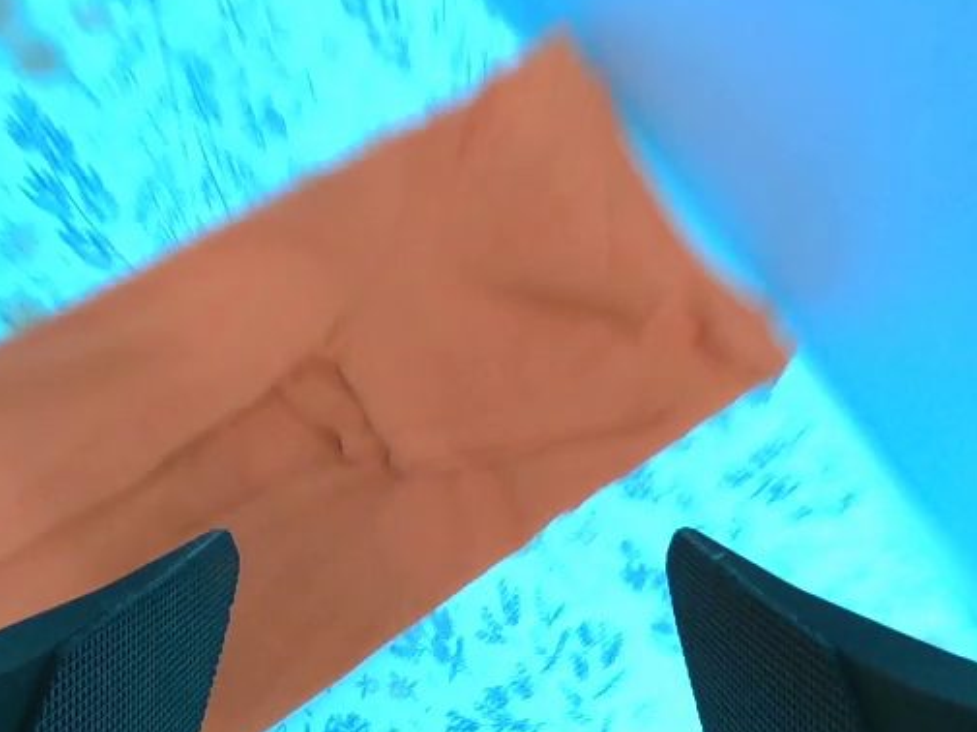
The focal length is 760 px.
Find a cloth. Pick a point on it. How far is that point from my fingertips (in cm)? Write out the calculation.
Where the fingertips would meet: at (450, 546), depth: about 14.9 cm
Cloth: at (399, 366), depth: about 39.5 cm
Ahead = object depth - fingertip depth = 39.5 - 14.9 = 24.6 cm
Right of the fingertips: about -2.9 cm
Down from the fingertips: about -6.1 cm
Straight-line distance = sqrt(ahead^2 + right^2 + down^2) = sqrt(24.6^2 + (-2.9)^2 + (-6.1)^2) = 25.5 cm
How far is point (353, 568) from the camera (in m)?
0.382
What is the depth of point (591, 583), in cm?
40.6
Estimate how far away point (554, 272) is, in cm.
41.9
